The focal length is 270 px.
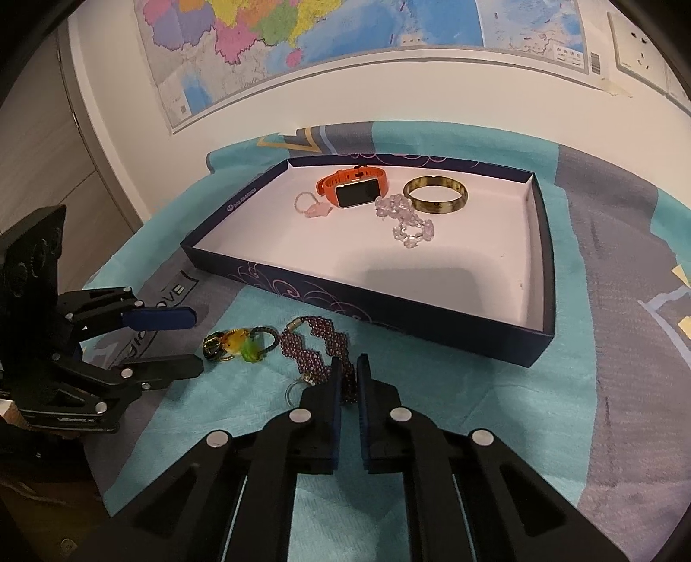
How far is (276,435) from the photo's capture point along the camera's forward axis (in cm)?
6.8

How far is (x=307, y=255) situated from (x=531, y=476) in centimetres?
20.0

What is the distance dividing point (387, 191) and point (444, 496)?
0.255 m

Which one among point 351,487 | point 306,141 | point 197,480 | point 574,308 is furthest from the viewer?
point 306,141

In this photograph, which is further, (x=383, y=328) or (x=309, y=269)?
(x=309, y=269)

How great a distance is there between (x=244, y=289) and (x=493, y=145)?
32.3 cm

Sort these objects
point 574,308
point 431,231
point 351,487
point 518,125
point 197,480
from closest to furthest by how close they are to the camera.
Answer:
point 197,480 → point 351,487 → point 574,308 → point 431,231 → point 518,125

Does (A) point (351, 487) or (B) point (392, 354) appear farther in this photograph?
(B) point (392, 354)

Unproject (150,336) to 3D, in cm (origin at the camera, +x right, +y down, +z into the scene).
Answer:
(-17.9, 3.4, 19.2)

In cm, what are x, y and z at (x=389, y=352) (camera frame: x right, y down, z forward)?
(2.3, 2.9, 14.0)

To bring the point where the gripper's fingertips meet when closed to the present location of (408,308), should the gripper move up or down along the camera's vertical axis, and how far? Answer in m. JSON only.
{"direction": "up", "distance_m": 0.032}

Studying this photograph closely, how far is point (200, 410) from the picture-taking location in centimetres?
13.8

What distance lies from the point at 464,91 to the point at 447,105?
0.033 meters

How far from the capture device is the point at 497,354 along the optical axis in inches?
4.60

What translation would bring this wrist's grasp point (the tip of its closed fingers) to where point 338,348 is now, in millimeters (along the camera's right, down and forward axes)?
(-6, -9, 17)

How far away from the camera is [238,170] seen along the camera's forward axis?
460 millimetres

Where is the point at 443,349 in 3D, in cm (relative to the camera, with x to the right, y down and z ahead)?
(5.2, 2.7, 13.3)

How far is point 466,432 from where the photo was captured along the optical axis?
0.103 meters

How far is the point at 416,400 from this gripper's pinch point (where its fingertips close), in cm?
3.6

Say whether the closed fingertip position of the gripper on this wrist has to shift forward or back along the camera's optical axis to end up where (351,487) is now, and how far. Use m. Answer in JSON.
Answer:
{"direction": "back", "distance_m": 0.031}

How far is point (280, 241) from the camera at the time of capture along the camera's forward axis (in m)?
0.231

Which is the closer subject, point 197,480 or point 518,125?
point 197,480

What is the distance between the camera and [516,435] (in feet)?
0.307

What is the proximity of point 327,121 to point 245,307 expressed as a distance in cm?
34.0

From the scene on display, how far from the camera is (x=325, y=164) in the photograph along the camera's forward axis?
29.4 cm

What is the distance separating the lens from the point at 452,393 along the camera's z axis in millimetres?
117

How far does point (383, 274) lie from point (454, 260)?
0.051m
